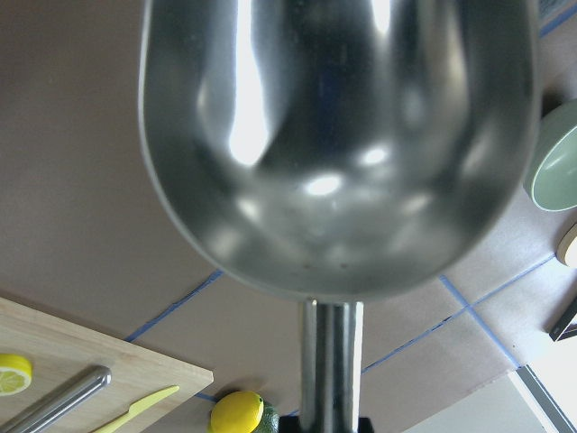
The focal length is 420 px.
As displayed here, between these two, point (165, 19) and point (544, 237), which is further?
point (544, 237)

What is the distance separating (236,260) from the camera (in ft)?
0.390

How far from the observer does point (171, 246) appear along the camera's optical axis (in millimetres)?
429

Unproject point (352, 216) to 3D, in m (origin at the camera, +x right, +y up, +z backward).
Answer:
(0.019, -0.001, -0.124)

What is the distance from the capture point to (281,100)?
0.125 metres

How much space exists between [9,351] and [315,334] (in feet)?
1.523

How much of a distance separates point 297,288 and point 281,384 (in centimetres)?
63.5

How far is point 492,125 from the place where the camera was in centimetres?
13.5

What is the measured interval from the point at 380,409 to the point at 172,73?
924 millimetres

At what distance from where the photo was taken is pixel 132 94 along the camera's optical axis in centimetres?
31.6

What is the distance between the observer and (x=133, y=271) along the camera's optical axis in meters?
0.437

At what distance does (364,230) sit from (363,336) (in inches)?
22.70

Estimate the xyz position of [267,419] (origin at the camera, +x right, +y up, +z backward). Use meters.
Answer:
(-0.036, -0.333, -0.681)

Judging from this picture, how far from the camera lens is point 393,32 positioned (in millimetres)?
128

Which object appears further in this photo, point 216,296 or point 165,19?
point 216,296

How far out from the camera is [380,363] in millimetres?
745

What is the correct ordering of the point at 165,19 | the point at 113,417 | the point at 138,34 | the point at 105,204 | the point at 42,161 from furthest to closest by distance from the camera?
the point at 113,417 → the point at 105,204 → the point at 42,161 → the point at 138,34 → the point at 165,19

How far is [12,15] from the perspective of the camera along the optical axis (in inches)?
10.36

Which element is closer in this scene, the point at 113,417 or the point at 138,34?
the point at 138,34

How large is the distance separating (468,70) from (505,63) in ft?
0.062

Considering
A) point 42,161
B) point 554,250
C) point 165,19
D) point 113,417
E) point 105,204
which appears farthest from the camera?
point 554,250

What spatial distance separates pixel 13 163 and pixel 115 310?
0.207 meters

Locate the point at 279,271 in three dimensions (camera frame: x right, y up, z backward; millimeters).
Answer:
(-3, -16, -117)
